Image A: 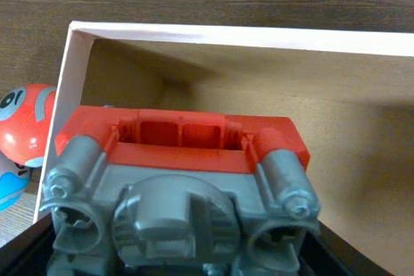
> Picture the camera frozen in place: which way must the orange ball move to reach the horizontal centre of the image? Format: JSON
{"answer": "right"}
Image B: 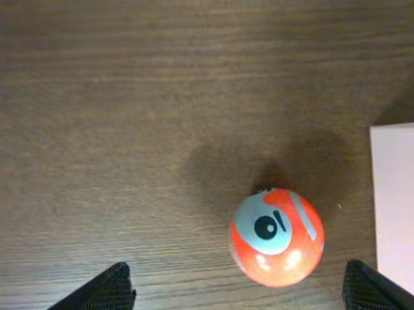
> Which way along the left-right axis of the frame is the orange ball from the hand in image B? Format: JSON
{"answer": "right"}
